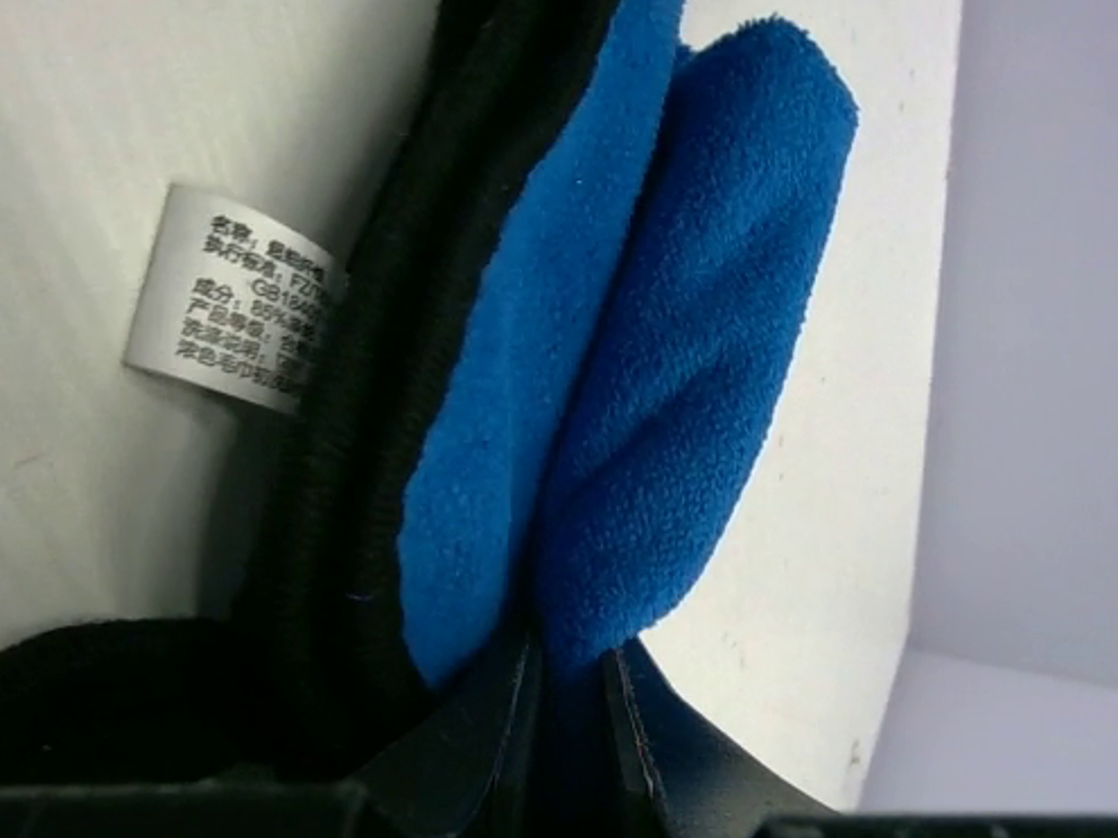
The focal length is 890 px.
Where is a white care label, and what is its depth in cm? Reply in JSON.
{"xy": [229, 301], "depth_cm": 10.5}
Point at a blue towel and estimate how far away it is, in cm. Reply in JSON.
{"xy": [699, 319], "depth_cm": 13.4}
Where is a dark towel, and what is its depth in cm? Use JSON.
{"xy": [326, 500], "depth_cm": 10.4}
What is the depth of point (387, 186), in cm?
11.8
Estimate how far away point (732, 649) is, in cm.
32.4
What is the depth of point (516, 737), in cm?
9.5
